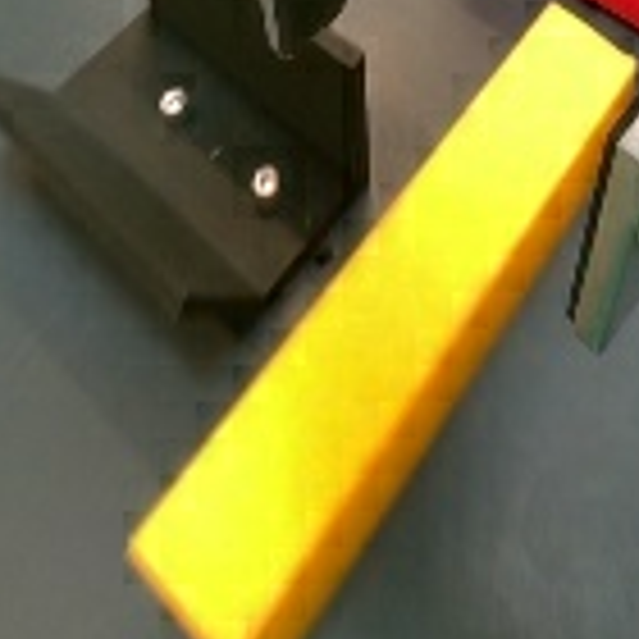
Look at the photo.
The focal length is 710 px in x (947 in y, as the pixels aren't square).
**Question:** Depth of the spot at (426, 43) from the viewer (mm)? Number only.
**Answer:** 301

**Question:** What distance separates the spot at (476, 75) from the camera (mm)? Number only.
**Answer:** 291

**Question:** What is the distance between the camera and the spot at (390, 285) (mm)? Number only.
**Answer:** 210

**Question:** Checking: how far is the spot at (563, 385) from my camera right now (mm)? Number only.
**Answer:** 231

